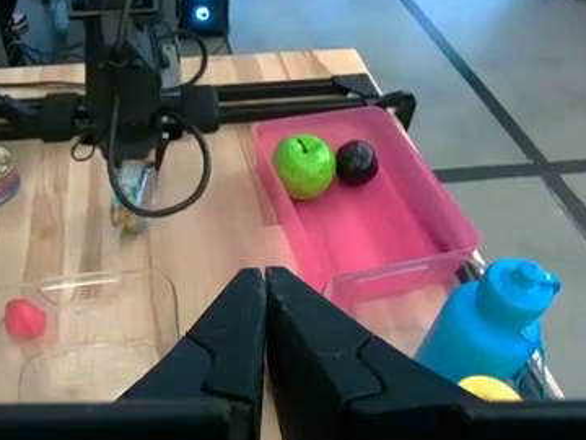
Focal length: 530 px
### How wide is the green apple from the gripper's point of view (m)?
about 0.073 meters

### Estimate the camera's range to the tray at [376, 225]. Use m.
about 0.663 meters

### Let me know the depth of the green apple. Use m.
about 0.643 meters

